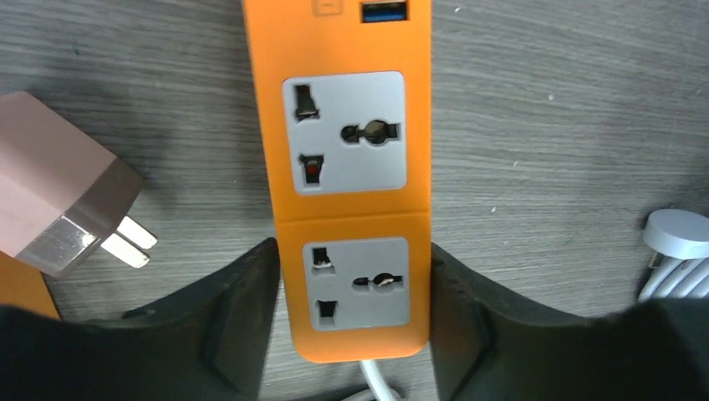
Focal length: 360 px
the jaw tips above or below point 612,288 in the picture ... above
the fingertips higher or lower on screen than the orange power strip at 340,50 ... lower
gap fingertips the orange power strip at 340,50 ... 0.082 metres
